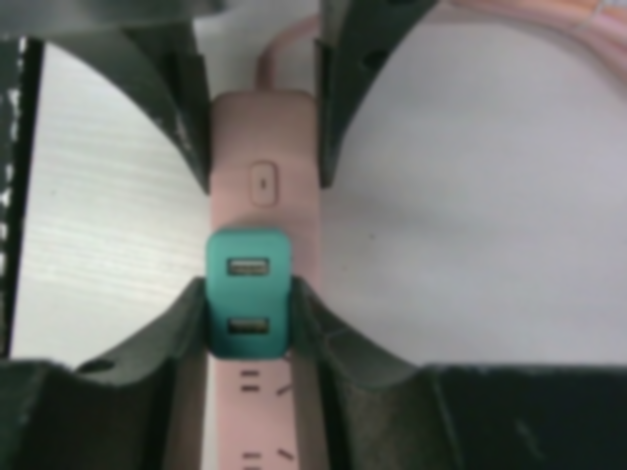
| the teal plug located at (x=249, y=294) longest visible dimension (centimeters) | 3.9 |
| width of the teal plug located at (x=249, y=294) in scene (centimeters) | 2.5 |
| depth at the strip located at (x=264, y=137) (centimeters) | 17.1 |
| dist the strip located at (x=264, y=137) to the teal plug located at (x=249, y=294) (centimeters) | 7.2 |
